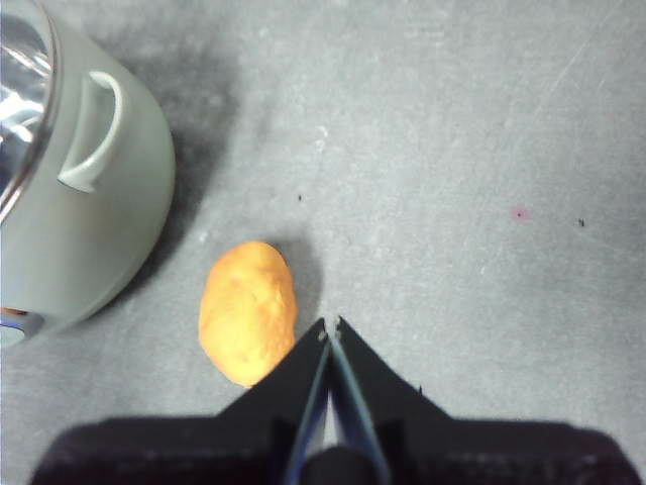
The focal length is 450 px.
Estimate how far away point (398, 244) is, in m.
0.324
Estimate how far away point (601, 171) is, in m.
0.296
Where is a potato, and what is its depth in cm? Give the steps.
Pixel: (249, 312)
Opposite edges: (240, 384), (256, 241)
Size in pixels = √((256 − 240)² + (384 − 241)²) = 144 px
Real size ≈ 9.3 cm
Distance from the camera = focal length × real size ÷ size in pixels = 450 × 9.3 ÷ 144 = 29.1 cm
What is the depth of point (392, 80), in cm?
36.0
